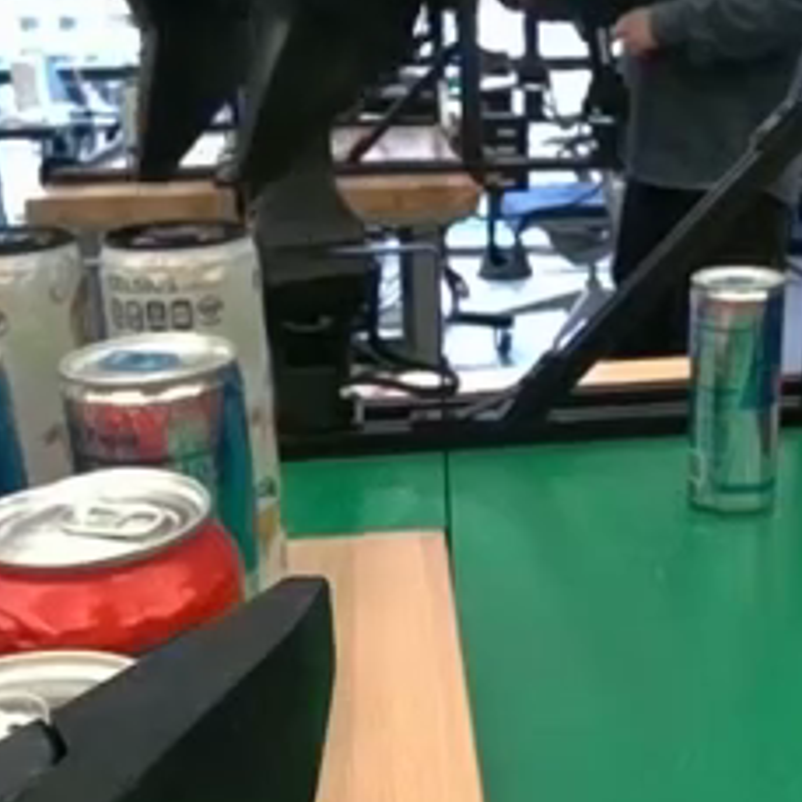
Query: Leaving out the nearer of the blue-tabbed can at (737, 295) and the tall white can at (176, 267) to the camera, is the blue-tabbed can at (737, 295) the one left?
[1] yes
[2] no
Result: [1] yes
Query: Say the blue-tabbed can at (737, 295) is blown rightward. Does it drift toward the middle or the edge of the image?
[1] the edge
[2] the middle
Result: [1] the edge
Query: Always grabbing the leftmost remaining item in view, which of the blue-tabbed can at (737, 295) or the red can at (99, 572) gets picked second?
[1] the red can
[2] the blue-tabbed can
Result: [2] the blue-tabbed can
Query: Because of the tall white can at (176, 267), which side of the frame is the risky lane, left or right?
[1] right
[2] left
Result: [2] left
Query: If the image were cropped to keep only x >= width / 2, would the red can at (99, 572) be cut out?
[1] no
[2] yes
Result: [2] yes
